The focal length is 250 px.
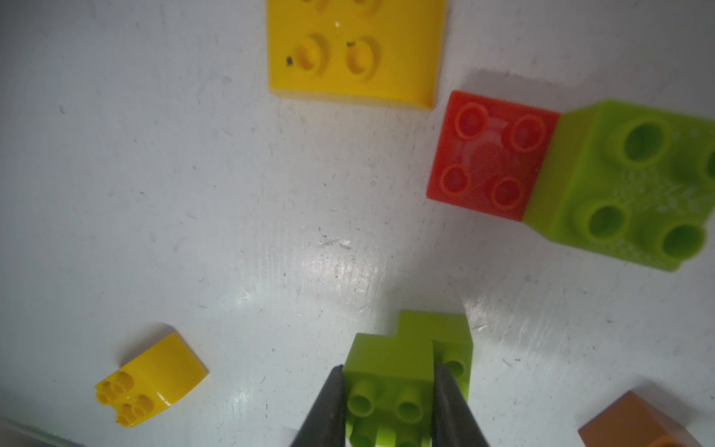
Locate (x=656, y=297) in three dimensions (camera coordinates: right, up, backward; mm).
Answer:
(113, -24, -98)

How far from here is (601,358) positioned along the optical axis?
10.9 centimetres

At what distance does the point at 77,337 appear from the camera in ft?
0.539

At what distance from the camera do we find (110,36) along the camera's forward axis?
0.105 m

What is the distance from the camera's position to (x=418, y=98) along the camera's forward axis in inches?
3.24

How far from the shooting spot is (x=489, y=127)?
0.077 metres

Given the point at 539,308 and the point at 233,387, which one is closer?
the point at 539,308

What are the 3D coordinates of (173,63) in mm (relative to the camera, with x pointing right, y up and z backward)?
(-82, 65, -104)

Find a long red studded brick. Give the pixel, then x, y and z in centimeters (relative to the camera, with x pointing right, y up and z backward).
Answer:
(492, 155), at (3.9, 2.2, -7.9)

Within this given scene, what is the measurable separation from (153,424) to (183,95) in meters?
0.209

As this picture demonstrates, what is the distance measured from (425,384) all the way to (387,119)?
0.088m

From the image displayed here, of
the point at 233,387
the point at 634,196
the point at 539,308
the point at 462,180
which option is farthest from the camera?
the point at 233,387

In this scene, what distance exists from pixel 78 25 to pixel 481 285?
0.658 ft

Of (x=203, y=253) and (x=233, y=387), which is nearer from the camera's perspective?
(x=203, y=253)

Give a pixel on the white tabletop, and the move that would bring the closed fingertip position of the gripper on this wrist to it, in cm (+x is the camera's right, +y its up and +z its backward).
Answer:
(194, 194), offset (-8.9, 6.7, -2.5)

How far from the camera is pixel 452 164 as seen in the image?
0.080 m

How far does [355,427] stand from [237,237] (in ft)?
0.302

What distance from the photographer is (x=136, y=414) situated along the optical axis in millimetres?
139

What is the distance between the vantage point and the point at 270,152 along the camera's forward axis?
0.353 ft
